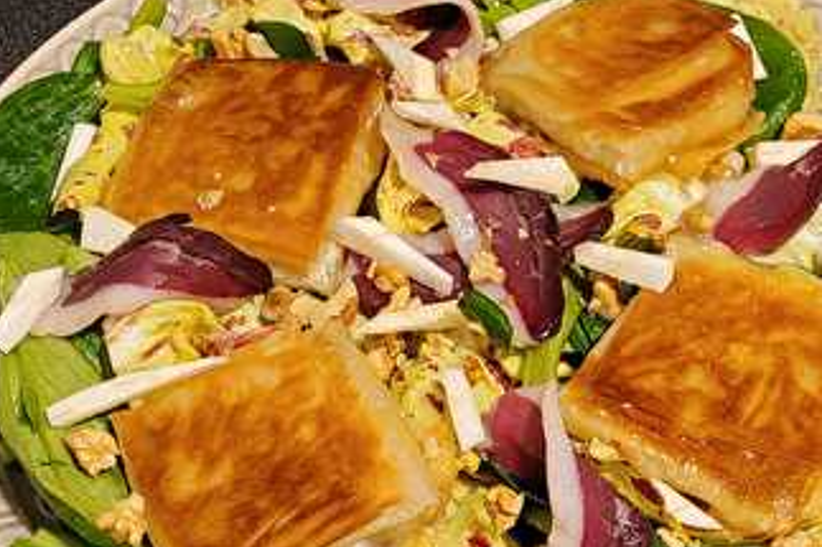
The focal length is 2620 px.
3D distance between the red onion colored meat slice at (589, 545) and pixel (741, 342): 7.2cm
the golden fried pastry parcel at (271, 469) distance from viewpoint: 66.5cm
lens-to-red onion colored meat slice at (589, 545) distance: 65.2cm
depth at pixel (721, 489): 65.4cm
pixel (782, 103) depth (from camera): 76.7cm
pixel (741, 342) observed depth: 68.2cm
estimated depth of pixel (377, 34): 78.0cm
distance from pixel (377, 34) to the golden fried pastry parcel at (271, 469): 16.9cm
